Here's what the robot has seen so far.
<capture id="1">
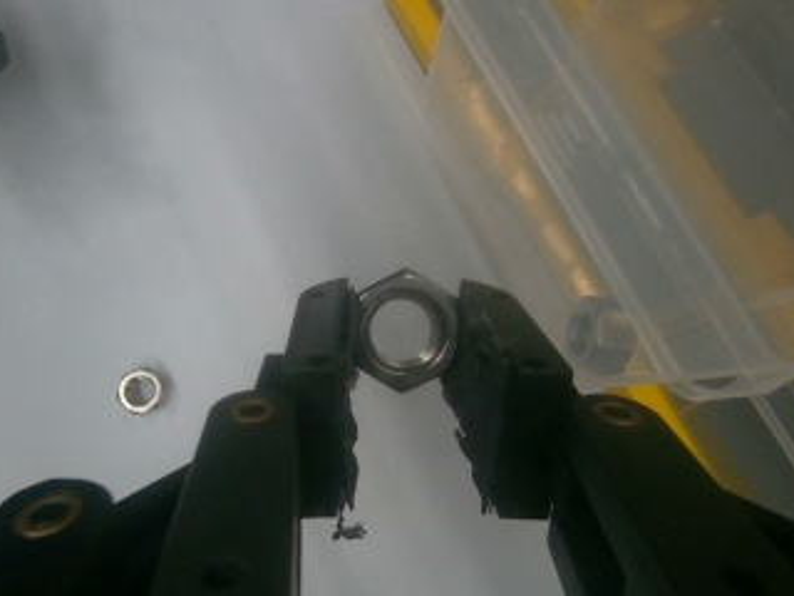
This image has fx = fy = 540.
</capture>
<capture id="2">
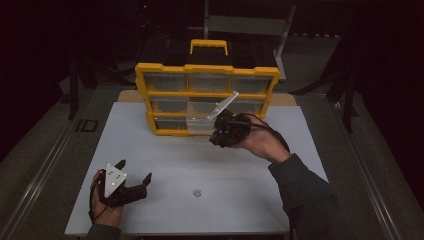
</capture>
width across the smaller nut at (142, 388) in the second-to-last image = 2.1 cm.
